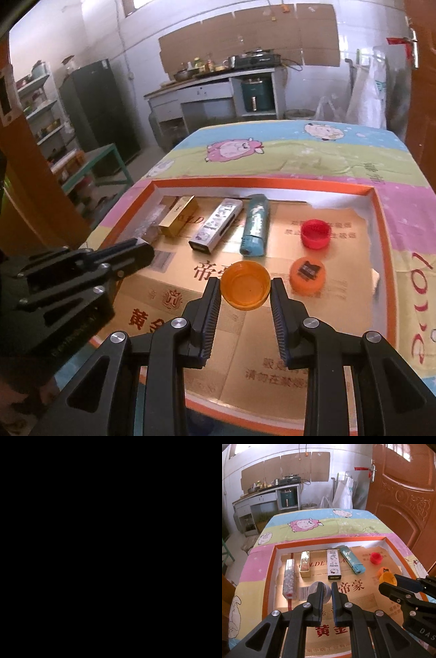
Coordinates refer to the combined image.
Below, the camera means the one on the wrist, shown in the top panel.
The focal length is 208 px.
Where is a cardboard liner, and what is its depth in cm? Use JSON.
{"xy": [332, 306], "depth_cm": 14.8}
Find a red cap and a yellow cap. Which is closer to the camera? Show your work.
Red cap: at (315, 233), depth ≈ 19.4 cm
Yellow cap: at (246, 286), depth ≈ 12.2 cm
Comparison: 12.2 < 19.4
Closer to the camera: yellow cap
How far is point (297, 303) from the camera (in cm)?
9.6
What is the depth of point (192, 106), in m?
1.616
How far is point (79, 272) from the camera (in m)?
0.113
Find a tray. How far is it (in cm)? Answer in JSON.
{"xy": [378, 215], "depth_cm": 17.5}
